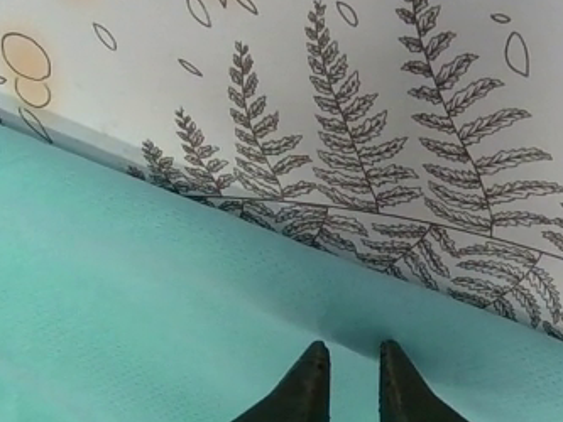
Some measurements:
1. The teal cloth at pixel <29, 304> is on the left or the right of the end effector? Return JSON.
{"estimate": "left"}
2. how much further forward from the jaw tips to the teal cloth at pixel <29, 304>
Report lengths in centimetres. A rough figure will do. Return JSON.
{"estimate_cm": 3}
